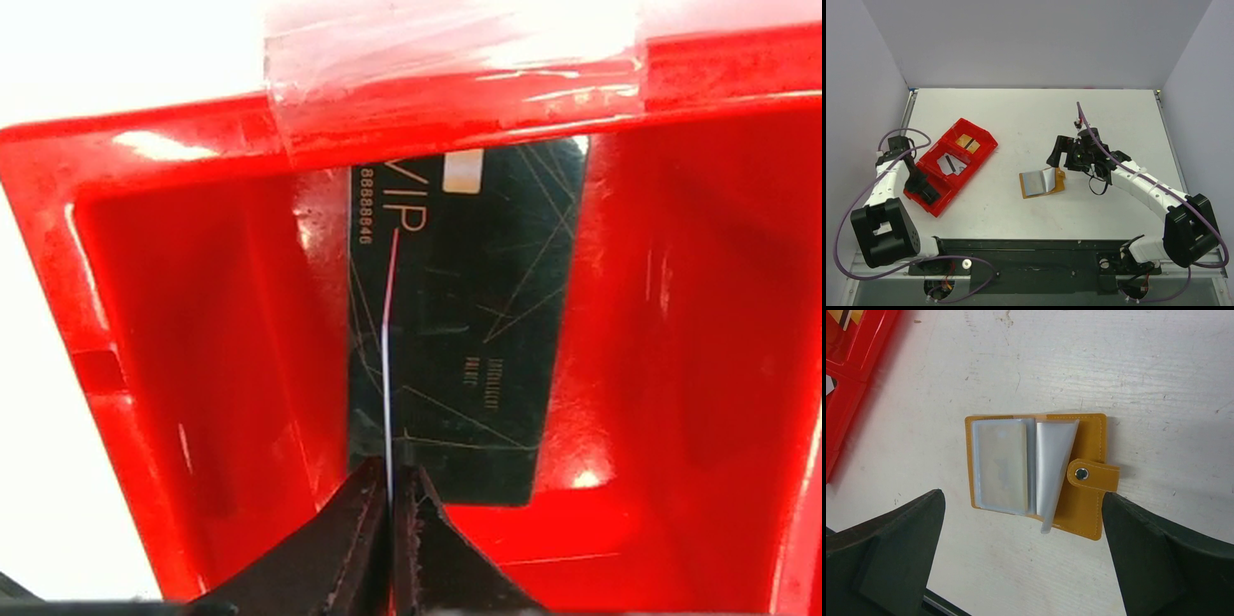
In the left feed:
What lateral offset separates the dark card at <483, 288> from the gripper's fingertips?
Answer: It comes to 20 mm to the right.
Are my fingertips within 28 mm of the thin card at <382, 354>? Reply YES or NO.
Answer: NO
